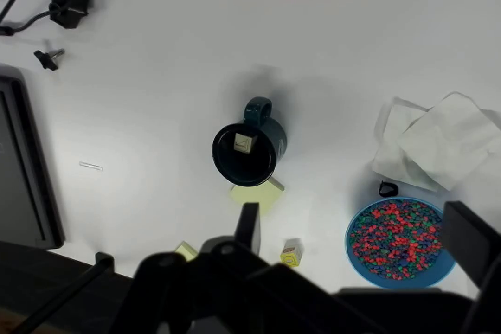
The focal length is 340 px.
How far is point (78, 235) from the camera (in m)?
0.827
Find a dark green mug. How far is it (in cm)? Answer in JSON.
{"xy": [250, 140], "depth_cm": 51.6}
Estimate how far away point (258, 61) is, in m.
0.561
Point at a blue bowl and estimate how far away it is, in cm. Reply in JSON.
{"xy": [427, 277], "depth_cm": 57.1}
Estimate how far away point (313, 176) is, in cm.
61.2
